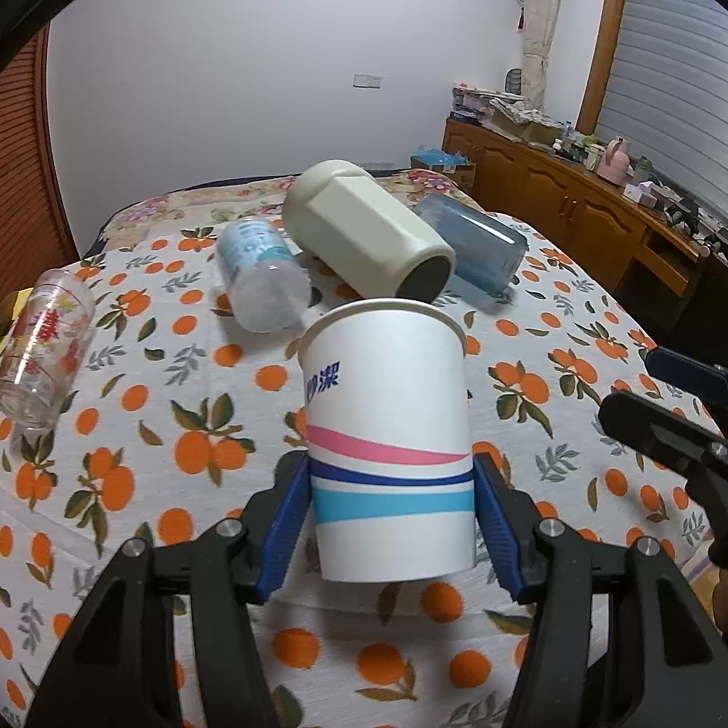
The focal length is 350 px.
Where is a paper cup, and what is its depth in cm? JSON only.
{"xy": [387, 425], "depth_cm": 9.6}
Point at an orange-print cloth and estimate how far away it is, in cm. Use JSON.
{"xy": [182, 413], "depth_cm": 17.6}
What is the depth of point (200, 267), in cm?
27.1
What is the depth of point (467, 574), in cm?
14.4
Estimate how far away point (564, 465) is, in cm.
19.3
